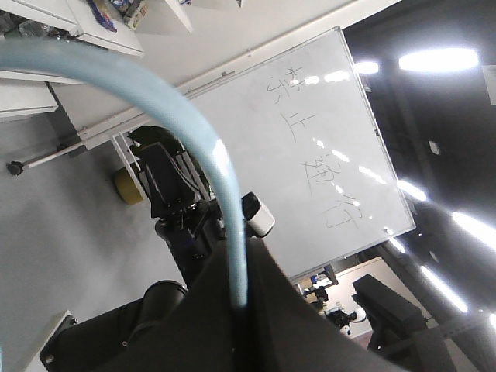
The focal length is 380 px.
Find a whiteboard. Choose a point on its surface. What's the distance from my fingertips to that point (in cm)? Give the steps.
Where the fingertips would meet: pixel (239, 265), depth ≈ 12.0 cm
Whiteboard: pixel (293, 120), depth ≈ 195.7 cm
Ahead = object depth - fingertip depth = 195.7 - 12.0 = 183.7 cm
Right of the fingertips ≈ 28.2 cm
Down from the fingertips ≈ -28.5 cm
Distance = √(ahead² + right² + down²) = √(183.7² + 28.2² + (-28.5)²) = 188.0 cm
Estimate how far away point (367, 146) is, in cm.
199.5
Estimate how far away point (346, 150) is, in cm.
199.8
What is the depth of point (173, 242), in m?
0.377
